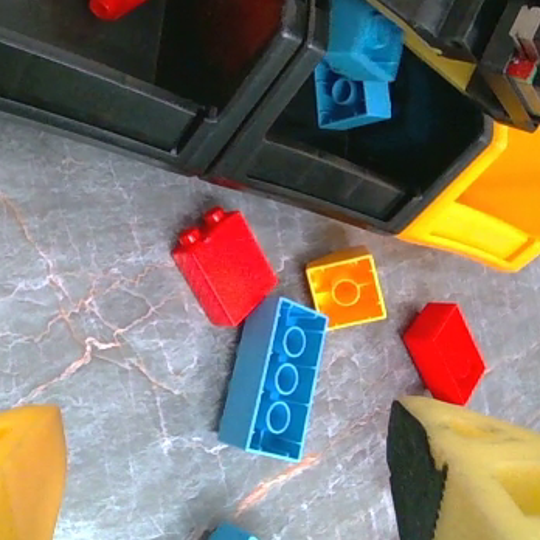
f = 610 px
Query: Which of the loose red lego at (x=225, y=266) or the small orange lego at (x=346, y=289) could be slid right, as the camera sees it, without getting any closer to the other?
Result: The small orange lego.
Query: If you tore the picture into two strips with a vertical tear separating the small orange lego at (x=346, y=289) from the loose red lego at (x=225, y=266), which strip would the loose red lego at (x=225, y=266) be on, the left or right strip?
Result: Left.
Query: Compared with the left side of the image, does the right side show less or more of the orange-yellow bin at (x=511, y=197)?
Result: More.
